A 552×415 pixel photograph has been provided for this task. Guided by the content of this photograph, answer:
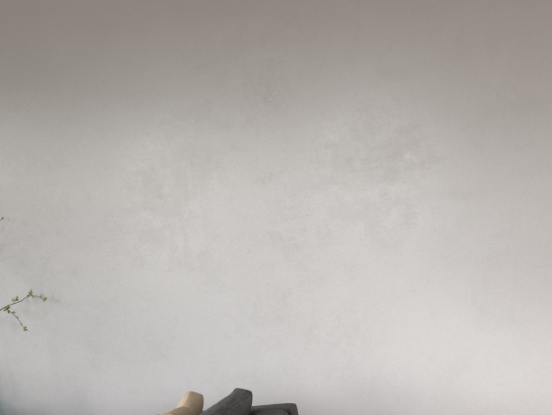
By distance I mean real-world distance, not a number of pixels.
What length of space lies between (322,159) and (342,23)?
2.84 ft

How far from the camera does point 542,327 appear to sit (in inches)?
191

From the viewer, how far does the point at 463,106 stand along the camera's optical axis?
502cm

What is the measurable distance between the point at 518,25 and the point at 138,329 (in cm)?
310

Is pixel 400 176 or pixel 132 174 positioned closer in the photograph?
pixel 400 176

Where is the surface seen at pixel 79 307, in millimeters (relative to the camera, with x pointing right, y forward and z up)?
(-1327, 5396, -677)

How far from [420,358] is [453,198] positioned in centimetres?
102

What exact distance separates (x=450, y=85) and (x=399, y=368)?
1799mm

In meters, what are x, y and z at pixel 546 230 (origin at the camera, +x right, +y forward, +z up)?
(1.66, 4.88, -0.14)

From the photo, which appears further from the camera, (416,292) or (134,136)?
(134,136)

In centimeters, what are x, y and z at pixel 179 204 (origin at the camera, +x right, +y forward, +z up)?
(-64, 531, 2)

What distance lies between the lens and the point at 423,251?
5006 millimetres

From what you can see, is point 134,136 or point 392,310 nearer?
point 392,310

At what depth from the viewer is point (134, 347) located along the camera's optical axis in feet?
17.4

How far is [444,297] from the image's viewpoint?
496cm

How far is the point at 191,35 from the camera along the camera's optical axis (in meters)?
5.37

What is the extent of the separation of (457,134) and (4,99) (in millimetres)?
3043

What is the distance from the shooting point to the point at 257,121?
5251mm

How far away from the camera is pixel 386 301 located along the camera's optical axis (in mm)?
5026

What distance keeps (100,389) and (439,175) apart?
8.65 feet

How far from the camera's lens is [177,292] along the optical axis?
528 centimetres
